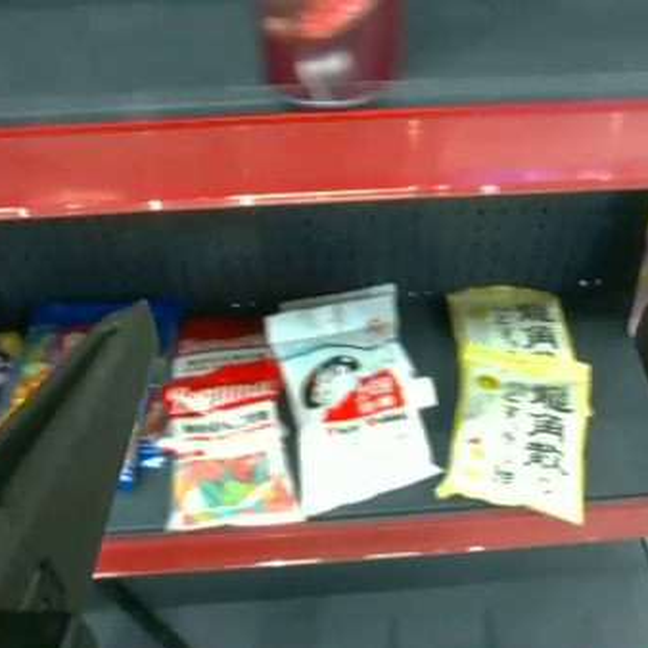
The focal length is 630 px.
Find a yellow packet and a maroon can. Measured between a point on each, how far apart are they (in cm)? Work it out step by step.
Yellow packet: pixel (524, 393), depth ≈ 66.8 cm
Maroon can: pixel (332, 46), depth ≈ 26.7 cm
Gap in the image plane ≈ 26.2 cm
Depth gap = 66.8 - 26.7 = 40.1 cm
Distance = √(gap in the image plane² + depth gap²) = √(26.2² + 40.1²) = 47.9 cm
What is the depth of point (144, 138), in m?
0.285
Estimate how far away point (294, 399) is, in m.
0.644
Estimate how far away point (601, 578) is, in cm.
95.4
